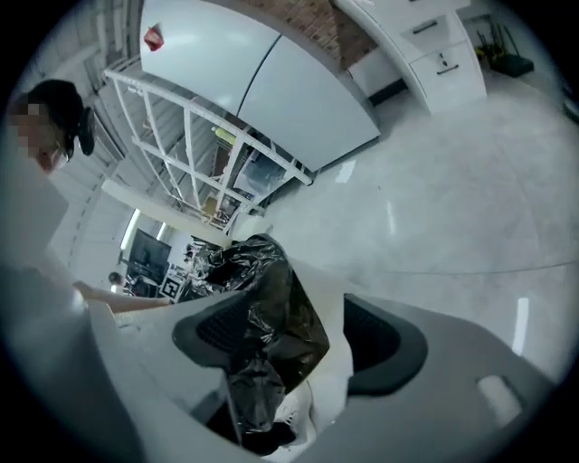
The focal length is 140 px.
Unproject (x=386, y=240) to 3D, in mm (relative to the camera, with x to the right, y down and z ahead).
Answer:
(318, 41, 416)

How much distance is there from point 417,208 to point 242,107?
96.9cm

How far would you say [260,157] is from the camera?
0.961 meters

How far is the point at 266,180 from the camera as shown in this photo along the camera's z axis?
1051 millimetres

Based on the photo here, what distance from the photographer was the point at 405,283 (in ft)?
1.016

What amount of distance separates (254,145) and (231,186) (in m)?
1.025

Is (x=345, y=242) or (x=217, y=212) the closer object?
(x=345, y=242)

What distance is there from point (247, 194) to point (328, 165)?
1233 mm

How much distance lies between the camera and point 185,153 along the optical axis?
1.678 m

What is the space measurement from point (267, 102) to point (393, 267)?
0.915 metres

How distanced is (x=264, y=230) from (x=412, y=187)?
4.277 feet

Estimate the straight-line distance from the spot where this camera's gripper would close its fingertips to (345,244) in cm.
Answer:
50.3

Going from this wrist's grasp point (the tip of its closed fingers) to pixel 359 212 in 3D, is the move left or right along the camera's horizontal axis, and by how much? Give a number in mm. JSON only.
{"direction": "right", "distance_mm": 295}

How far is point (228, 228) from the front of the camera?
142.7cm

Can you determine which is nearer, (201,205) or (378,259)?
(378,259)

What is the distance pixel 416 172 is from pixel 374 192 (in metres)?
0.191

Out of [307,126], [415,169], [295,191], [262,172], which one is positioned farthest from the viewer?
[295,191]

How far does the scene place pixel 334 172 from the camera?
0.852 metres

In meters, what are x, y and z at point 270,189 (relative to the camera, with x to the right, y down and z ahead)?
(-0.188, -0.313, 1.078)

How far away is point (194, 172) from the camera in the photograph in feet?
4.418

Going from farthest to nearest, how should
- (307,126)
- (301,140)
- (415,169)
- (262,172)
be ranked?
(262,172) > (301,140) > (307,126) > (415,169)

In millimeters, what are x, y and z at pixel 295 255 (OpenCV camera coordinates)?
(12, 166, 825)

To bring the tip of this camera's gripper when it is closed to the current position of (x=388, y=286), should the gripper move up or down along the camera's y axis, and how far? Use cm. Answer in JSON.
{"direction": "down", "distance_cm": 12.2}

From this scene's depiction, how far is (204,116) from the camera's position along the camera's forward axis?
62.4cm

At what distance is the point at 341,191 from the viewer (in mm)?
717

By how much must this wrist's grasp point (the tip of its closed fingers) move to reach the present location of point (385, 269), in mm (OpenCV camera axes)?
(299, 76, 271)
